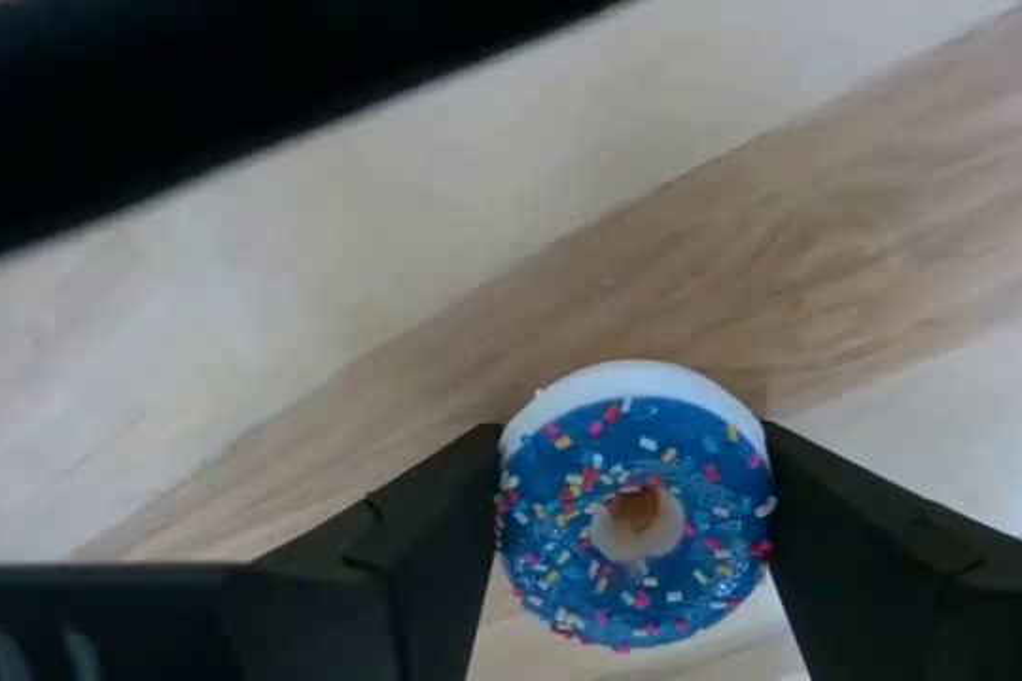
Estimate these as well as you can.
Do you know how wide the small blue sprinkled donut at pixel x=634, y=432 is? Somewhere near 4.3 centimeters.
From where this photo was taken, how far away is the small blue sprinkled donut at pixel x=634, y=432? Close to 8.9 centimeters.
